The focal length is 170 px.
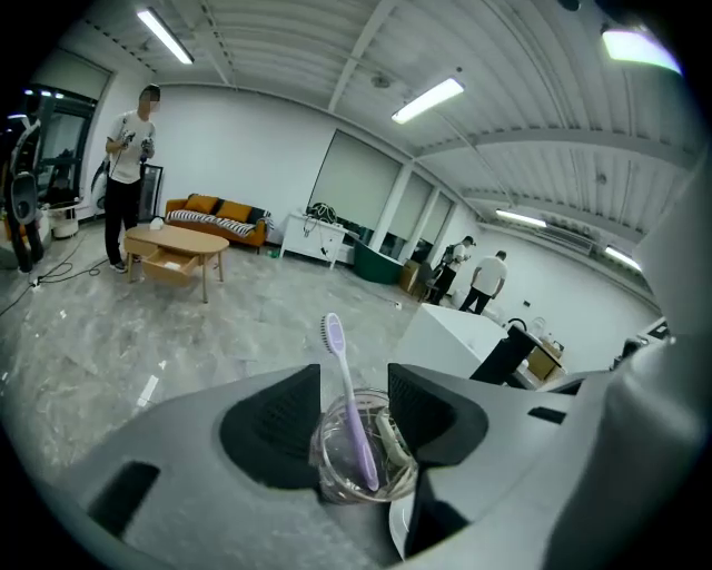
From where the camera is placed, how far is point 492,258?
258.5 cm

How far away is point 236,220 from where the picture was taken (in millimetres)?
2247

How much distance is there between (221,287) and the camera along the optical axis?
136.8cm

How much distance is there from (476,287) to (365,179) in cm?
305.5

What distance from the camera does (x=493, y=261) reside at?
2568mm

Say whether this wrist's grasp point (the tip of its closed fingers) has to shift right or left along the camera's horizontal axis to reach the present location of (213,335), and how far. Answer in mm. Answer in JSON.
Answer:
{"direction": "left", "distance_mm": 967}

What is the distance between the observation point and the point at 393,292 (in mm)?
3276

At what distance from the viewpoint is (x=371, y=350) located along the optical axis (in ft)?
4.863

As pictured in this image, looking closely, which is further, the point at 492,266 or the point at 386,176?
the point at 386,176

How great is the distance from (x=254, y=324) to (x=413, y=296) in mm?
3141

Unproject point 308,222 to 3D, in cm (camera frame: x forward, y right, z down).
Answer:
(257.1, -74.8, -99.3)

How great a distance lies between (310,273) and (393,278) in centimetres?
179.2

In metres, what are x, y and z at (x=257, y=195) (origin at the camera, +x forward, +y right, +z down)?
(2.507, -1.707, -1.546)

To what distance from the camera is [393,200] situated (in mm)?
3357

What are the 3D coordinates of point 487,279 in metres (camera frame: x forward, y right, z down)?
(2.648, 2.457, -0.067)

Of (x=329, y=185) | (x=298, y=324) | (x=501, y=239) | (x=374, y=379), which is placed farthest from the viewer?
(x=501, y=239)

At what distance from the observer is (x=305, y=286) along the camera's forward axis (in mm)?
2084

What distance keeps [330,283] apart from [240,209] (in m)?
1.930

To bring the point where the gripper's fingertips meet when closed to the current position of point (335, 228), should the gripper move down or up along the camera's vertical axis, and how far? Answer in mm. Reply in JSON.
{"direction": "up", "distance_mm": 985}

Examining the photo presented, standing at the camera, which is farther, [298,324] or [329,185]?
[329,185]

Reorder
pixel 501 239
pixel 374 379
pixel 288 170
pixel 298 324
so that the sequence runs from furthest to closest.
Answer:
pixel 501 239, pixel 288 170, pixel 298 324, pixel 374 379

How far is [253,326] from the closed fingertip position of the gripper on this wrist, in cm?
134.0

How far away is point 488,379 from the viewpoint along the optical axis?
0.203 m

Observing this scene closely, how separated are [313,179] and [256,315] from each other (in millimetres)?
2590

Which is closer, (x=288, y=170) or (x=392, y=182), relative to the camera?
(x=288, y=170)

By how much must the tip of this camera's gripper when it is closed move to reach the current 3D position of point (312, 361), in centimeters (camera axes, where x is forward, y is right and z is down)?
(101.2, -31.6, 50.3)

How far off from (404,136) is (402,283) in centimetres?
301.5
